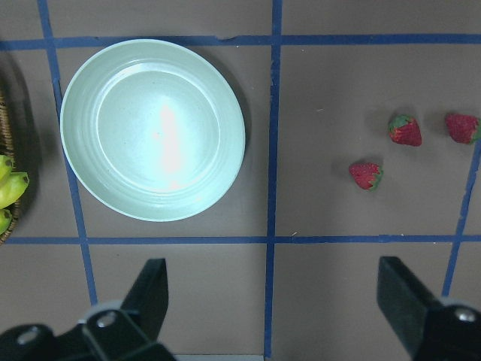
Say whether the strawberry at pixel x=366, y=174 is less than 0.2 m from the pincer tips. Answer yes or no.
no
